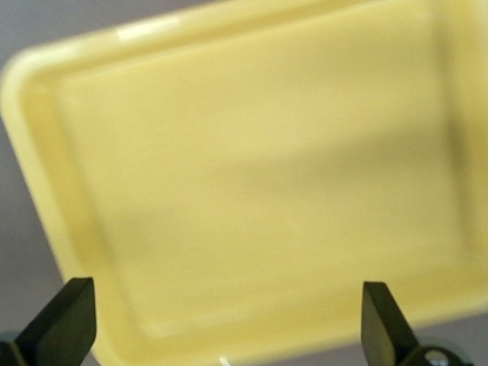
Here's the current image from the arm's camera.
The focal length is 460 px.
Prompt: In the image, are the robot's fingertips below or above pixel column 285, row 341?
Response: above

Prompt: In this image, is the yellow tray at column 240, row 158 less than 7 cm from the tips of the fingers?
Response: no

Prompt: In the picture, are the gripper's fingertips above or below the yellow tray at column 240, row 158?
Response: below

